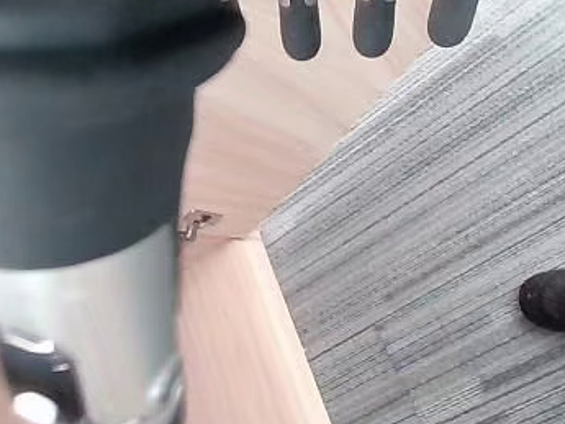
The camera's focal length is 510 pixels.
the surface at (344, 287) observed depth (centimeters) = 80.5
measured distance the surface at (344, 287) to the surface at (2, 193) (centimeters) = 76.1
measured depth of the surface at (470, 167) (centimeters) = 73.0
